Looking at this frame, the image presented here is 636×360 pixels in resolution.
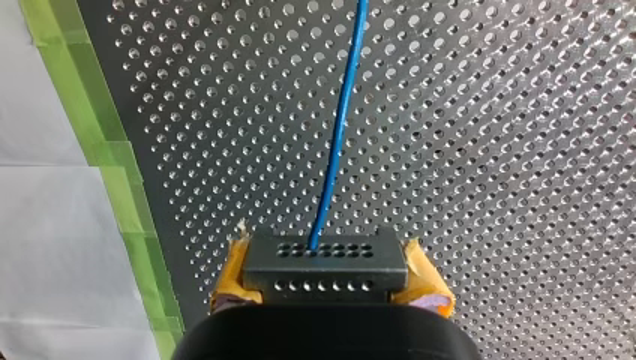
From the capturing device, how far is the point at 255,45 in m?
0.383

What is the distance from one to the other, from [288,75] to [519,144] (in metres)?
0.218

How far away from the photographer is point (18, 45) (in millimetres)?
397

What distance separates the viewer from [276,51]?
384 mm

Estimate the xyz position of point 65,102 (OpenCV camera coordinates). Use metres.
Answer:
(-0.237, -0.084, 0.421)

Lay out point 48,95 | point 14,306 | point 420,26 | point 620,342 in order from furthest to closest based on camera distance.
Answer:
point 14,306
point 620,342
point 48,95
point 420,26

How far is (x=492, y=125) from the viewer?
1.329 ft

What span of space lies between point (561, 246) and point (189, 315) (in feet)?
1.404

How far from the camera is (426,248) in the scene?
1.579ft

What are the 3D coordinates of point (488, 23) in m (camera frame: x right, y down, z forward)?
(0.134, -0.135, 0.362)

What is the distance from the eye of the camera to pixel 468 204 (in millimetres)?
448

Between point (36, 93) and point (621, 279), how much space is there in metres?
0.616

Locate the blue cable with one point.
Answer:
(338, 128)

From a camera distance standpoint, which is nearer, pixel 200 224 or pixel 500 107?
pixel 500 107

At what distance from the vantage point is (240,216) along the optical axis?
474mm

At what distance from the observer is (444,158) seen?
16.70 inches

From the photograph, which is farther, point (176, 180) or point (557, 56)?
point (176, 180)

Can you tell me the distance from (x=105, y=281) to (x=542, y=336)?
521mm

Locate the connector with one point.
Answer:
[323,263]
